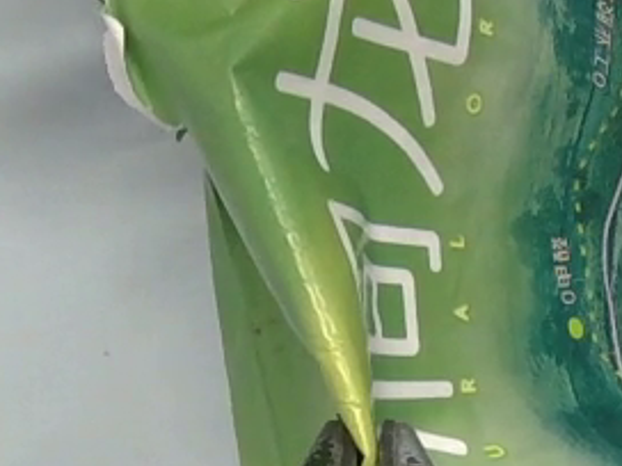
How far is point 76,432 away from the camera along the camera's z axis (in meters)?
0.41

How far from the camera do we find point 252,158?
148mm

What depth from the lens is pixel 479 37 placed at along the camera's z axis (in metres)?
0.18

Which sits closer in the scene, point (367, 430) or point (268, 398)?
point (367, 430)

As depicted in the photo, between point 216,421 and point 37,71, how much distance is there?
20.4cm

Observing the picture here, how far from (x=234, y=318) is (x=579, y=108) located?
0.296 feet

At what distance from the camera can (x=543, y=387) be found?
0.581 ft

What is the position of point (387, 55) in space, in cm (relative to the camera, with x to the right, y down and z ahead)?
(1.4, -3.2, 16.7)

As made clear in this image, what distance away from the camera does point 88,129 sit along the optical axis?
437mm

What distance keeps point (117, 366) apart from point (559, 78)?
26.7 cm

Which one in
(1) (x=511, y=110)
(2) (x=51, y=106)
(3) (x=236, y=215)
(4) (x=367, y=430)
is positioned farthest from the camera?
(2) (x=51, y=106)

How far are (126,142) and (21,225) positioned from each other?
7.1 cm

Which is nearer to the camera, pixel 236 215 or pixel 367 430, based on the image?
pixel 367 430

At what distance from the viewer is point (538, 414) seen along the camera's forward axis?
0.17 m

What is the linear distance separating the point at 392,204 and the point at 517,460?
54mm

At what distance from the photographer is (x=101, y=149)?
430mm

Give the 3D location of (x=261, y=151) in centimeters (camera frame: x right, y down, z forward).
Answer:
(-0.8, -1.3, 14.8)

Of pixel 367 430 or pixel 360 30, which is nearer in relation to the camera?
pixel 367 430

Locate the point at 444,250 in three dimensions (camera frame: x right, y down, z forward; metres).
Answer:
(0.026, 0.003, 0.174)

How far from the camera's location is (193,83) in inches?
5.99

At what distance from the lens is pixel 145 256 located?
0.41 meters

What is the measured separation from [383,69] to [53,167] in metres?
0.31

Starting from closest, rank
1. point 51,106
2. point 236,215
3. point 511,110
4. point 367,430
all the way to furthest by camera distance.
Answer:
point 367,430
point 236,215
point 511,110
point 51,106
